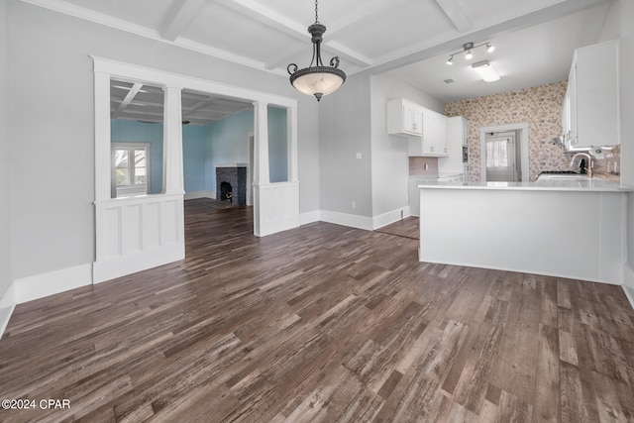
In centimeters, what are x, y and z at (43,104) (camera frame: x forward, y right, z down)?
(262, -257, -101)

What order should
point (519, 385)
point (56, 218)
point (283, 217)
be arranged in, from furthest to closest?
point (283, 217), point (56, 218), point (519, 385)

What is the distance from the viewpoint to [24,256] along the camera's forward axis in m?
2.56

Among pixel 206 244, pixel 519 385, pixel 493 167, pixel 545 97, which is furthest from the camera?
pixel 493 167

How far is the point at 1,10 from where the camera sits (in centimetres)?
234

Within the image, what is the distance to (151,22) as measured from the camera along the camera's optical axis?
124 inches

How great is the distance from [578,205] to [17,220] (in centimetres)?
522

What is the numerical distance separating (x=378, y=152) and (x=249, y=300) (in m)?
3.69

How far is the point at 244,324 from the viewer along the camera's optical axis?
6.75 ft

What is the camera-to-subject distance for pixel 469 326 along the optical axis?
1.95 m

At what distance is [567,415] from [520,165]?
7040 millimetres

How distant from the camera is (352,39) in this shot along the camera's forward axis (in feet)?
12.5

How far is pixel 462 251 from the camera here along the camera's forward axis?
3197mm

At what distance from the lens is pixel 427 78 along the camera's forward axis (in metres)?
5.68

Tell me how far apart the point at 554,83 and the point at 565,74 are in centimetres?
60

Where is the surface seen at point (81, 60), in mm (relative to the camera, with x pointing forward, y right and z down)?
(2836, -2395, -1533)

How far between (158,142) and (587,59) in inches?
418

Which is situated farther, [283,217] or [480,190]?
[283,217]

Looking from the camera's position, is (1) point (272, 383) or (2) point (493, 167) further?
(2) point (493, 167)

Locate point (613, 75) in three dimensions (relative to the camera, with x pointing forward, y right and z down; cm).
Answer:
(254, 270, -124)

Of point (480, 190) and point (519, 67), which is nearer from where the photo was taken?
point (480, 190)

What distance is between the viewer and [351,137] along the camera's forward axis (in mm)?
5195

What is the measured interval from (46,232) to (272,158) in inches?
210
